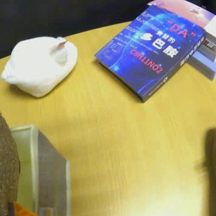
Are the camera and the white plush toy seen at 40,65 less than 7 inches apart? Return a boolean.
False

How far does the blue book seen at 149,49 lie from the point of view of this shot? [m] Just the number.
0.454

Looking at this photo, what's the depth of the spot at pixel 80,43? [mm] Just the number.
583

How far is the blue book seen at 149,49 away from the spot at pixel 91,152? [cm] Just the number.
29.4

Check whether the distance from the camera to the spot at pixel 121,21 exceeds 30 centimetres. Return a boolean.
True

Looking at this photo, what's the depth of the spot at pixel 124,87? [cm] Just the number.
47.3

